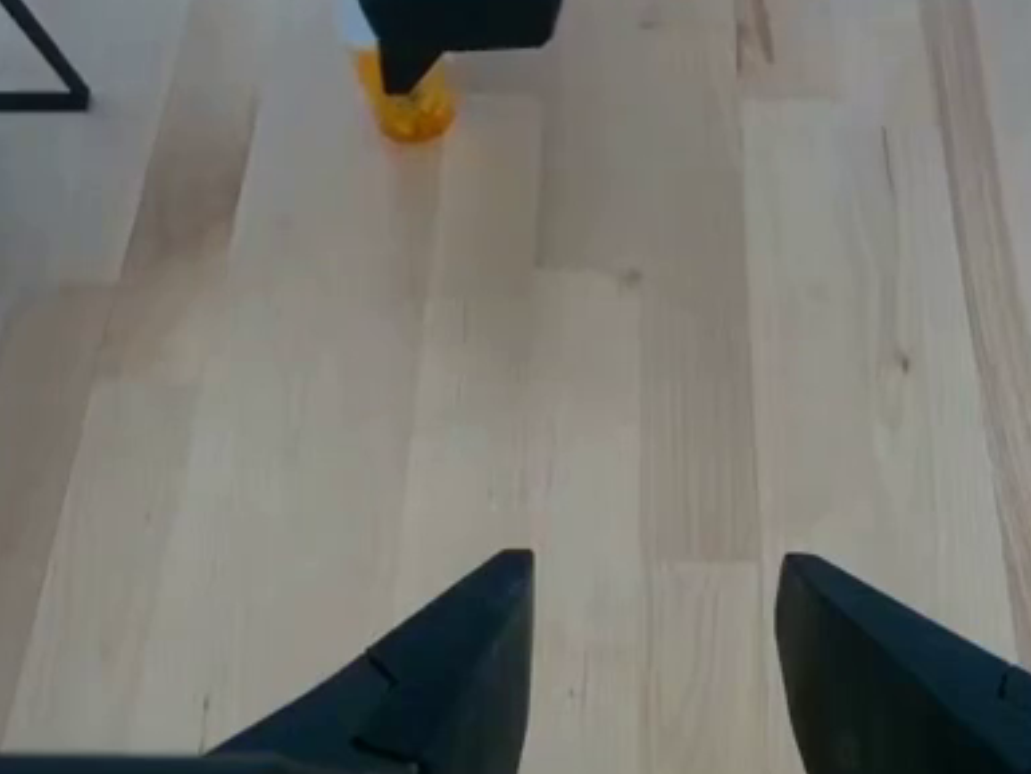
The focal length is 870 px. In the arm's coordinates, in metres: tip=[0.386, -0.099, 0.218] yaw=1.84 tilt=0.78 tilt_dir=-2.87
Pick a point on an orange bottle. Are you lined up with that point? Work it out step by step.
Orange bottle: pixel (411, 108)
Where the gripper would land if it went straight down: (616, 754)
Gap right in the image: about -0.089 m
Gap up in the image: about 0.275 m
Image right, in the arm's axes = (cos(yaw), sin(yaw)) = (cos(1.84), sin(1.84)) = (-0.266, 0.964)
Image up, in the arm's axes = (-sin(yaw), cos(yaw)) = (-0.964, -0.266)
Move = gap right * image right + gap up * image up = -0.089 * (-0.266, 0.964) + 0.275 * (-0.964, -0.266) = (-0.241, -0.159) m
New position = tip + move = (0.386, -0.099) + (-0.241, -0.159) = (0.145, -0.258) m
Distance to move = sqrt((-0.241)^2 + (-0.159)^2) = 0.289 m
Lined up (within 0.02 m)? 0.289 >= 0.02, so no
